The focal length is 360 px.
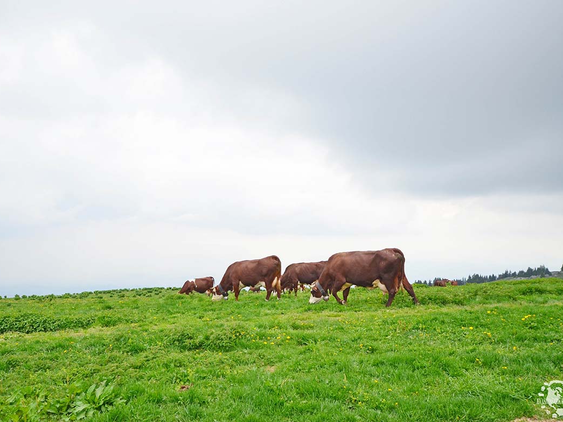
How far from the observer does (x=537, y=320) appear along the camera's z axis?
12.3m

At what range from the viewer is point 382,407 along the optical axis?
22.7 feet

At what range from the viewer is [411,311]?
52.2 feet

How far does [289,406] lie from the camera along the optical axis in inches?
276

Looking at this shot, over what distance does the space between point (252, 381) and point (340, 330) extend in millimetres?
5150

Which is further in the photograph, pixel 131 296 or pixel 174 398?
pixel 131 296

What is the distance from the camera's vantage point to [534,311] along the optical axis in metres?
13.6

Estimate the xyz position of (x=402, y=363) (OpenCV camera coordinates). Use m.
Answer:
(2.98, 3.79, 9.07)

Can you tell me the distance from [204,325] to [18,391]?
6573mm

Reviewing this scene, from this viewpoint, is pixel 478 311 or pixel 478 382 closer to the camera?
pixel 478 382

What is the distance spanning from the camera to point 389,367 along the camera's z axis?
8.80 m

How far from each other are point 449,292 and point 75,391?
19.6 metres

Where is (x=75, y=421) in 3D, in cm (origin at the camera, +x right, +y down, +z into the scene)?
(-395, 405, 678)

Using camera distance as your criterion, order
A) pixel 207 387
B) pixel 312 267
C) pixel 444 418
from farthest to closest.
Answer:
pixel 312 267
pixel 207 387
pixel 444 418

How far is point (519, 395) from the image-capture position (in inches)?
282

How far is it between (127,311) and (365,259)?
13.7 metres

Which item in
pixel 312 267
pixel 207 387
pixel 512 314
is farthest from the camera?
pixel 312 267

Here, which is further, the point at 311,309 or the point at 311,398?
the point at 311,309

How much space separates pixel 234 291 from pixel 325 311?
33.6ft

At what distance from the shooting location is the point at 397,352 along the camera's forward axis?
9.78 meters

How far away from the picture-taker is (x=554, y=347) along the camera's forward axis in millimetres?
9783

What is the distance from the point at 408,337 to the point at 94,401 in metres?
8.75

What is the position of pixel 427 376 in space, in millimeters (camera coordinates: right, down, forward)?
(3302, 3777, 8332)
